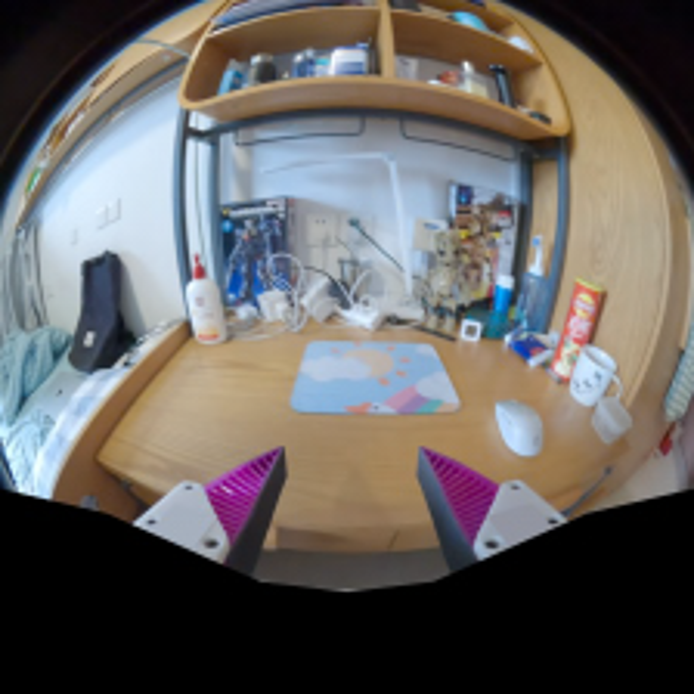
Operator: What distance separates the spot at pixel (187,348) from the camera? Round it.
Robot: 21 in
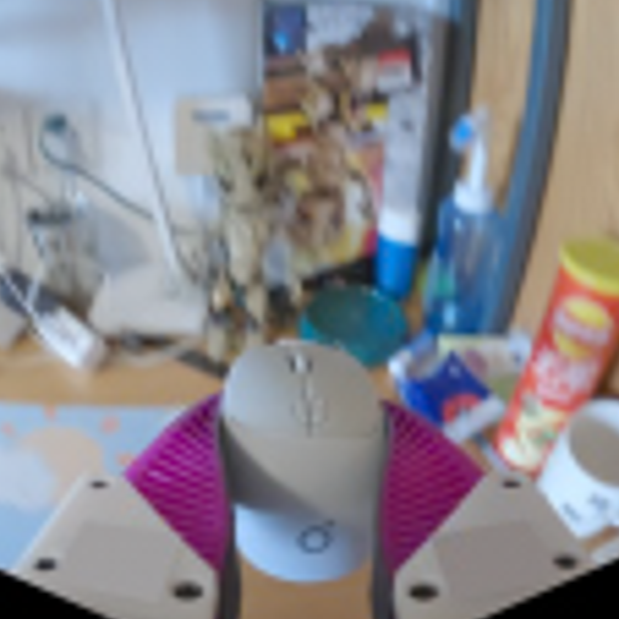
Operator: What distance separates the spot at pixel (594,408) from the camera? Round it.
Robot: 13 in
